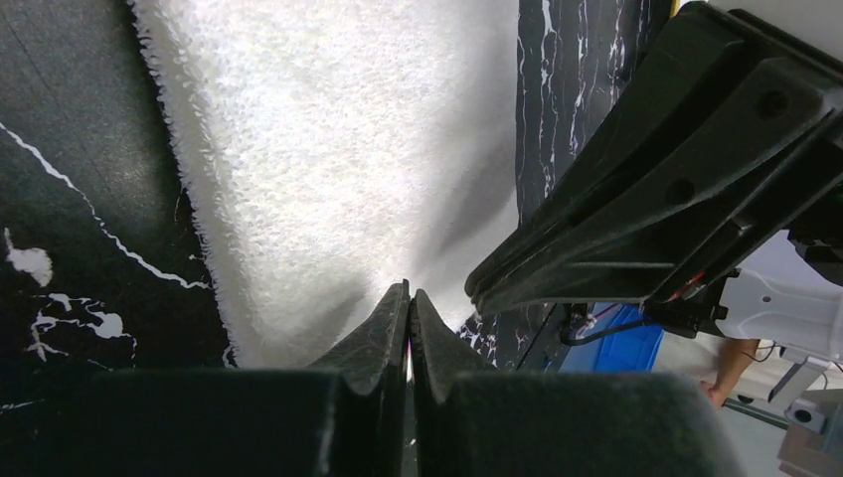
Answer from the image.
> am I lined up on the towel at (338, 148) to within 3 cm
No.
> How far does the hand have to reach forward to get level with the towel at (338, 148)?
Approx. 3.2 cm.
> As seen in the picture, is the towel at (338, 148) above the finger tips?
Yes.
